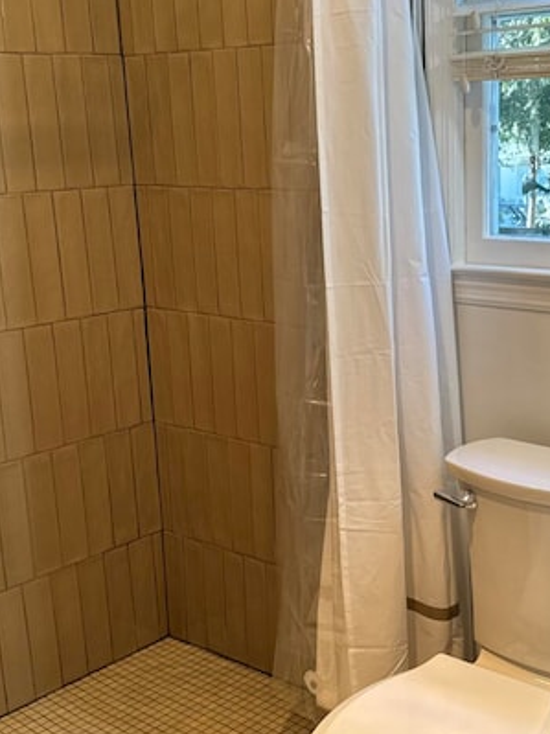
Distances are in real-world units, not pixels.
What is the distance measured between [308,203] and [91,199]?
2.75 ft

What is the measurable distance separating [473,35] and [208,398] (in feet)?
3.70

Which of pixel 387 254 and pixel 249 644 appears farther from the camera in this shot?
pixel 249 644

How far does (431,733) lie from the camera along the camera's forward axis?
1776 millimetres

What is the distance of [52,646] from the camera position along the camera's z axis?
2.86 meters

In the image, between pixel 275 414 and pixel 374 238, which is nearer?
pixel 374 238

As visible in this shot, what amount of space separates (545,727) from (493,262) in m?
0.91

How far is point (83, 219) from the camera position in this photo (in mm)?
2807

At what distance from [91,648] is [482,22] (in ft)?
5.94

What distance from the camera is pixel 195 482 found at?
294 centimetres

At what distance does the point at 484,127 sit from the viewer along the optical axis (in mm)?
2208

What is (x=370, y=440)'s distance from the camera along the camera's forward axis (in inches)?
84.9

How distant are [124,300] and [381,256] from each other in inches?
38.9

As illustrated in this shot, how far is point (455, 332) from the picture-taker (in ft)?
7.48

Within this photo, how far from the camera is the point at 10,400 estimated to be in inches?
107

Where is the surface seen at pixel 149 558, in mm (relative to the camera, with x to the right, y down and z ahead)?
(-328, 508, 3044)

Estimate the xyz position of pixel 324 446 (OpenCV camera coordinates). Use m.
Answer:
(0.10, 0.16, 2.22)

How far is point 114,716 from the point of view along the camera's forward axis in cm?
275

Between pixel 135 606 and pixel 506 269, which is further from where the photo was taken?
pixel 135 606

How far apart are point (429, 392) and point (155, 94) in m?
1.09

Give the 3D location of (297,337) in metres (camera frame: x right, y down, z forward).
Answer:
(0.04, -0.06, 2.21)
